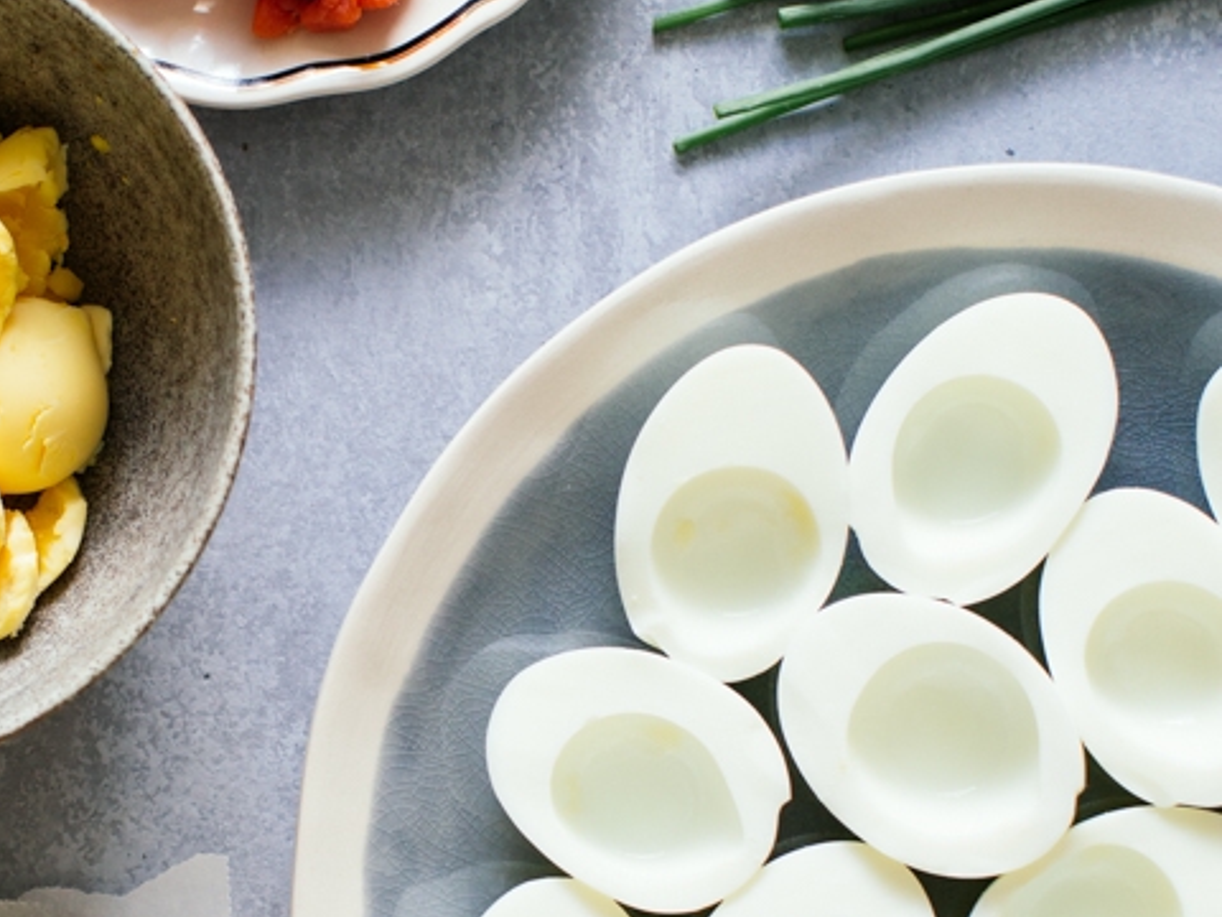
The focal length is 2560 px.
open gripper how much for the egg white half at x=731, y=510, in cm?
4.1 centimetres
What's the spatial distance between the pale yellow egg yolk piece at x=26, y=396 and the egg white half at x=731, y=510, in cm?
12.7 centimetres
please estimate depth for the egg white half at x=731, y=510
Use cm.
46.0 centimetres
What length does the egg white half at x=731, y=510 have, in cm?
5.8 centimetres
